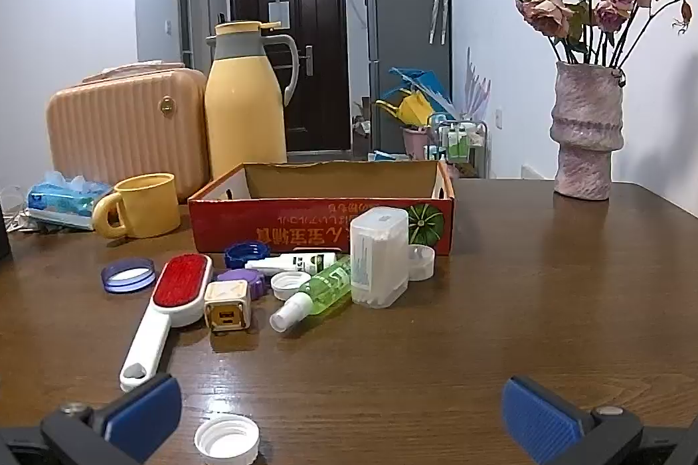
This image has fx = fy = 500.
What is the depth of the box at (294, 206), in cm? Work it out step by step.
True size: about 32.5 cm
Endpoints: (188, 205), (453, 208)
Size in pixels = sqrt((453 - 188)^2 + (208 - 205)^2) = 265 px
Depth = focal length * true size / size in pixels = 500 * 32.5 / 265 = 61.3 cm
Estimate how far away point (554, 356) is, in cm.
38.5
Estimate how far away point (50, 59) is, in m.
2.678
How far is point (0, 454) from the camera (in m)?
0.062
